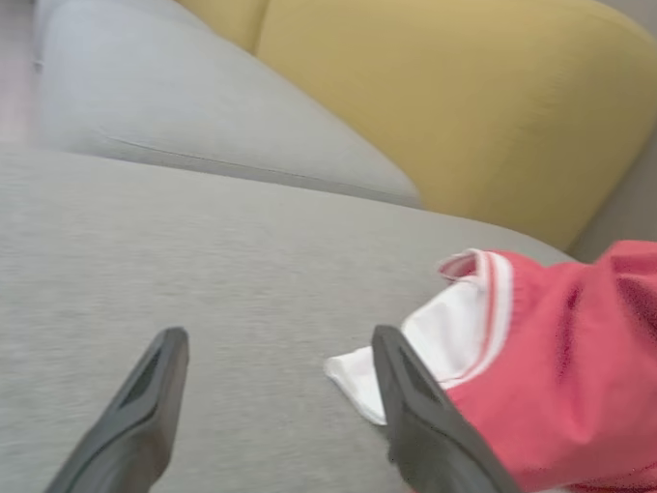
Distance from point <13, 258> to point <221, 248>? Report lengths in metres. 0.112
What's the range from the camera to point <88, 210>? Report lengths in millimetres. 269
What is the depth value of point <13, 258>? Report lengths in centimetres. 20.7
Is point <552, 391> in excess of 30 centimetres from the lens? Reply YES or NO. NO
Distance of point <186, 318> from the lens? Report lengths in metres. 0.214
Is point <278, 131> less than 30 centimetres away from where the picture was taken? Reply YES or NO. NO
